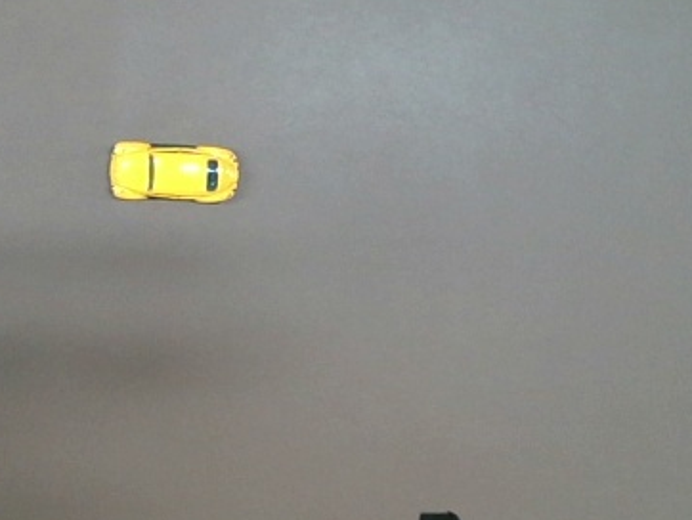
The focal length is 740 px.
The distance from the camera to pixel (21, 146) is 590 mm.
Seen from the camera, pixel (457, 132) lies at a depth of 634 mm.
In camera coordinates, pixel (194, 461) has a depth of 646 mm.
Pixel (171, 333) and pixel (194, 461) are 118 mm apart.
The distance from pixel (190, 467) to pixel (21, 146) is 315 mm.
